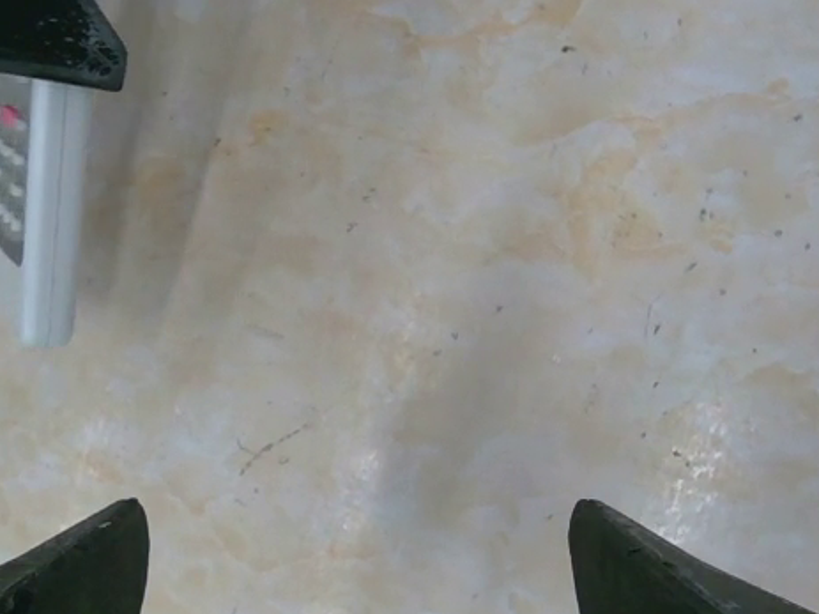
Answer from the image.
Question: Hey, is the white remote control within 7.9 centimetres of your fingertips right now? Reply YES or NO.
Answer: NO

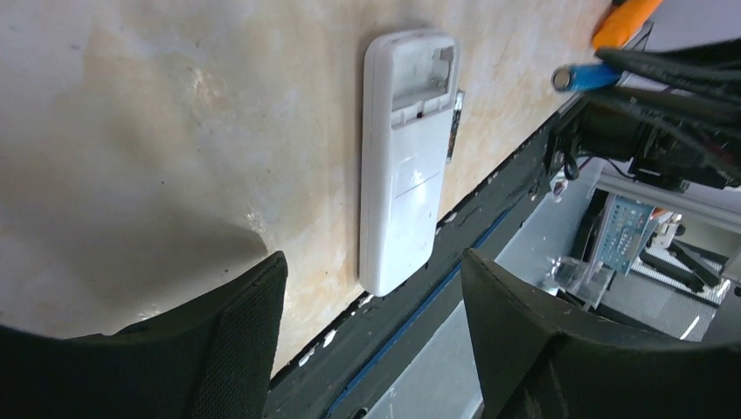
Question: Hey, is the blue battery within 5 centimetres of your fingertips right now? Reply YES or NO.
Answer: NO

